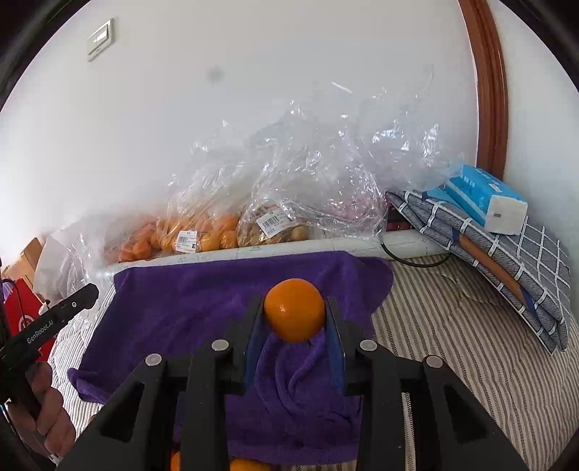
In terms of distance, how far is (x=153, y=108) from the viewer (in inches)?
11.73

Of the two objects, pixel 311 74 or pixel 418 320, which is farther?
pixel 311 74

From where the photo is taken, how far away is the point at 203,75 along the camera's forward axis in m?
0.28

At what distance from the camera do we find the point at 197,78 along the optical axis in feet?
0.92

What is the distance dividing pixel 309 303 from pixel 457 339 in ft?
0.60

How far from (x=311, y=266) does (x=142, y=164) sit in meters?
0.40

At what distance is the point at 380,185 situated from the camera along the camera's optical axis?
229 millimetres

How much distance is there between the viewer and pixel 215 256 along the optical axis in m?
0.28

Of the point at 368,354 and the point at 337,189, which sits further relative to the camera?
the point at 337,189

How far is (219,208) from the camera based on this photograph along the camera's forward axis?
364mm

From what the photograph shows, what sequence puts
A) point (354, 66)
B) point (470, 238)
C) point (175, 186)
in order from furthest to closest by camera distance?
1. point (175, 186)
2. point (354, 66)
3. point (470, 238)

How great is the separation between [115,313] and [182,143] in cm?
31.0

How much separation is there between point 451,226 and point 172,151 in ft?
1.50

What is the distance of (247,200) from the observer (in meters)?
0.35

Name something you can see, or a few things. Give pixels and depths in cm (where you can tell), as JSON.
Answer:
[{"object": "brown-fruit bag", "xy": [275, 228], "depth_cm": 31.3}, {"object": "blue tissue pack", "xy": [485, 197]}, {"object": "orange bag", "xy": [191, 236], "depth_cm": 34.4}, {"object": "striped bedcover", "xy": [452, 326], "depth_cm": 18.0}, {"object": "folded checked blanket", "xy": [506, 261]}]

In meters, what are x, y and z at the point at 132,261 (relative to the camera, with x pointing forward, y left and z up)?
(0.340, 0.303, -0.029)

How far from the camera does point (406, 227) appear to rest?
28.7cm

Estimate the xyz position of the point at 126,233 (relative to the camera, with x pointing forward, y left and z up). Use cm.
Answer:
(35.0, 33.2, 2.4)
